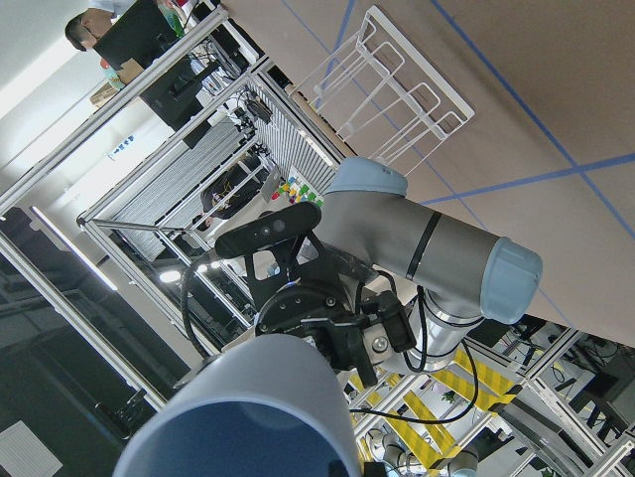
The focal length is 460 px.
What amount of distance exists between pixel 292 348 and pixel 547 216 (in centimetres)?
69.9

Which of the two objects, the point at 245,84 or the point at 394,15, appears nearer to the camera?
the point at 394,15

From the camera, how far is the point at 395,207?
1.500 ft

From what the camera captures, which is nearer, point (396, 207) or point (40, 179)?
point (396, 207)

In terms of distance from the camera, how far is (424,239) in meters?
0.44

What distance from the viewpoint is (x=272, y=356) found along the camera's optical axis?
17.1 cm

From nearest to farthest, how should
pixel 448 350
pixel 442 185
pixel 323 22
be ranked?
pixel 448 350 < pixel 323 22 < pixel 442 185

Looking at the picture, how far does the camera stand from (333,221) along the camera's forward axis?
18.38 inches

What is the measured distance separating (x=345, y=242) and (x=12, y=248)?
121.0cm

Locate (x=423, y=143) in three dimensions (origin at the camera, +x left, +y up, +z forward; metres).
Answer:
(-0.216, 0.191, 0.939)

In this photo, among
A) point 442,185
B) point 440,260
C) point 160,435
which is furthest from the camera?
point 442,185

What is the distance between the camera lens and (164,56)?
4.259 feet

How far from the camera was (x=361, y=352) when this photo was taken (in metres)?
0.29

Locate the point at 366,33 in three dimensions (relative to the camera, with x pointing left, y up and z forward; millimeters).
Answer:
(-84, 348, 783)

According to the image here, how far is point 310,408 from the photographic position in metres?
0.14

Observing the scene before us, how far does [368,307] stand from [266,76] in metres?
1.85

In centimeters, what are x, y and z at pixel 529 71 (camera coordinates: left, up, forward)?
(-24.9, 19.5, 53.8)

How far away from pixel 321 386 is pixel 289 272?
0.715 feet

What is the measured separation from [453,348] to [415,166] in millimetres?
601

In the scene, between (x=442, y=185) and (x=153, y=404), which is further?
(x=153, y=404)

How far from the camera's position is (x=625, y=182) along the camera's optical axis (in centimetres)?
54.8

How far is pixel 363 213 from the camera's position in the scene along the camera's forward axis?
18.00 inches

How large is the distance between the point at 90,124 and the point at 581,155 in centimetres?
121.2
